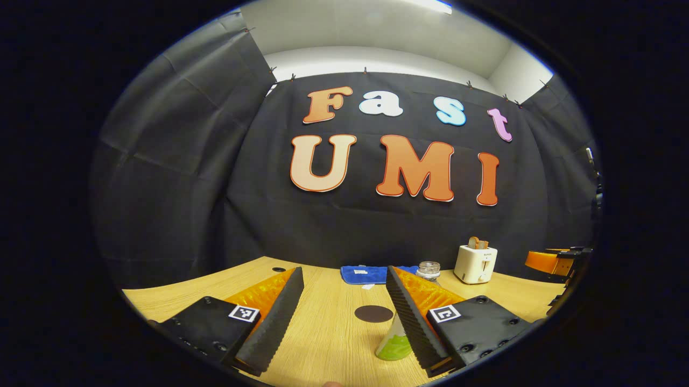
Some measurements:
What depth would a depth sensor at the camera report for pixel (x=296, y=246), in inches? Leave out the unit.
30.3
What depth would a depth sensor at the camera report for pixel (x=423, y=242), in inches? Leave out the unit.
28.2
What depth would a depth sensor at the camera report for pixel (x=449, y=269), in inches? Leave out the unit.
27.3
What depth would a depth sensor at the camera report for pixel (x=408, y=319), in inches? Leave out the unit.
2.9
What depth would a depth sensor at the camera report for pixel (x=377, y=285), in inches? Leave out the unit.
22.2
